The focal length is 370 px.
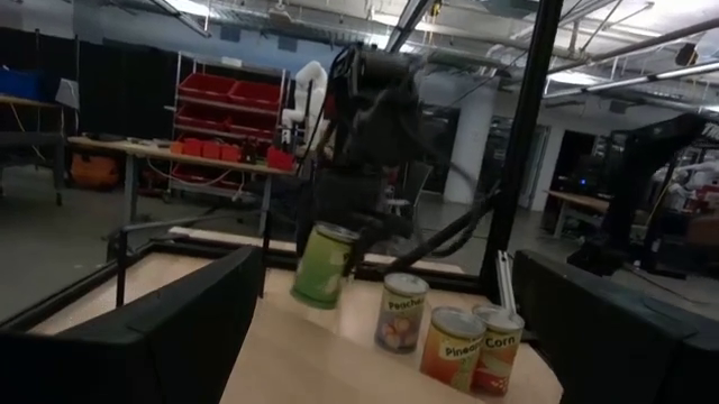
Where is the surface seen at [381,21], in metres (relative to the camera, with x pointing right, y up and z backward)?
(0.259, 2.432, -4.794)

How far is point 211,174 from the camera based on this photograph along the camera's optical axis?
3.463 metres

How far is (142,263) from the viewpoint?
2.287 feet

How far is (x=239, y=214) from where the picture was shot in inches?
134.97

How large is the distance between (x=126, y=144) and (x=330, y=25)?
3.187 metres

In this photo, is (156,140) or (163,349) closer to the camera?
(163,349)

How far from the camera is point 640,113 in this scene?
515.8 centimetres

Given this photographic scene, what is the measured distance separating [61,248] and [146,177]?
1045 mm

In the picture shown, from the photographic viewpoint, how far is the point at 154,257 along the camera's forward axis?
0.731 metres

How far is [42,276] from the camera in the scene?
2.236m

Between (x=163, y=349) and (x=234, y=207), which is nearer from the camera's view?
(x=163, y=349)

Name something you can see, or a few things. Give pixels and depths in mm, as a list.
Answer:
- can (322,266): 452 mm

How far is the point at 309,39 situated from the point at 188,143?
9.520ft

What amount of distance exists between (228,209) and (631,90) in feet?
18.437

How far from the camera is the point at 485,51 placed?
5043 millimetres

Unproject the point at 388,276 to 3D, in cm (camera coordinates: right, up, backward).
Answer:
(4.1, -11.2, -57.3)

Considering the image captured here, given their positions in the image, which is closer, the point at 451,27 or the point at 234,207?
the point at 234,207

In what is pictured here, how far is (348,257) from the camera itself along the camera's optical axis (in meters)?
0.453
